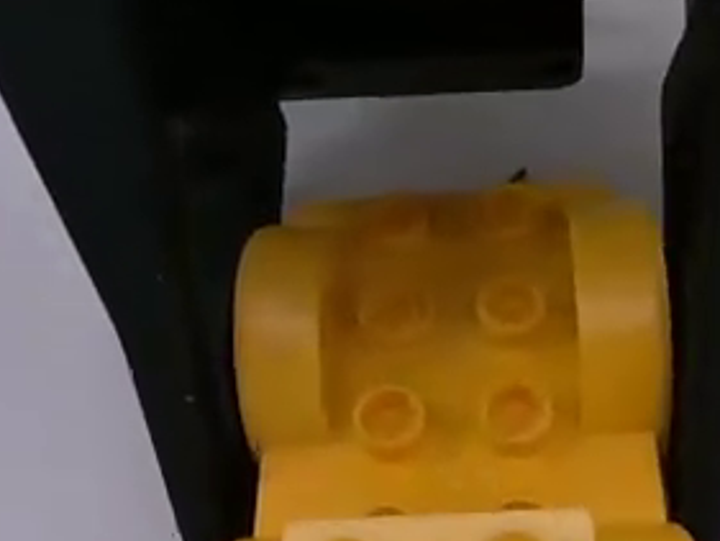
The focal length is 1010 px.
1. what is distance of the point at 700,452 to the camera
4.6in
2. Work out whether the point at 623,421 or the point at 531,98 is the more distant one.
the point at 531,98
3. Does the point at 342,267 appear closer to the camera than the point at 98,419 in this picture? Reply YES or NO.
YES
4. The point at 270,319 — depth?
5.0in
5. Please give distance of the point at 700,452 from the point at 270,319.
2.2in
